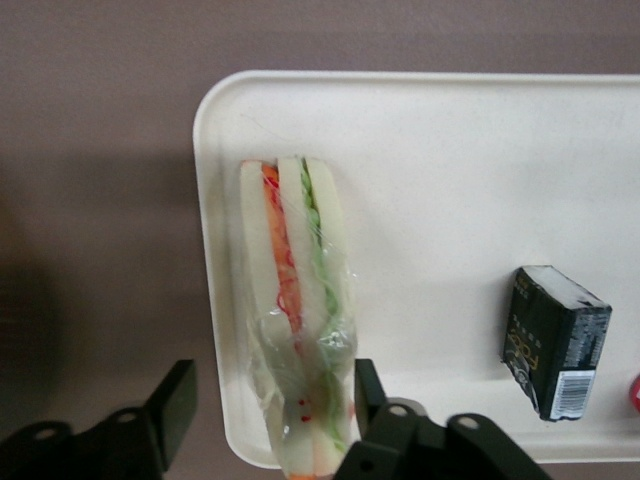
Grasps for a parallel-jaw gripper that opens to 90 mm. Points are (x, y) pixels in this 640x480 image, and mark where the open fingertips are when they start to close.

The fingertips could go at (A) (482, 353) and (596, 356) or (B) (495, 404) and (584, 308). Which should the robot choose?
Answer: A

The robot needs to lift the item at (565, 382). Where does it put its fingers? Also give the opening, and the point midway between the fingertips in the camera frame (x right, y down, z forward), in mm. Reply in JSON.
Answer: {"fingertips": [[518, 394], [571, 270]], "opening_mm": 89, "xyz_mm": [134, 56, 235]}

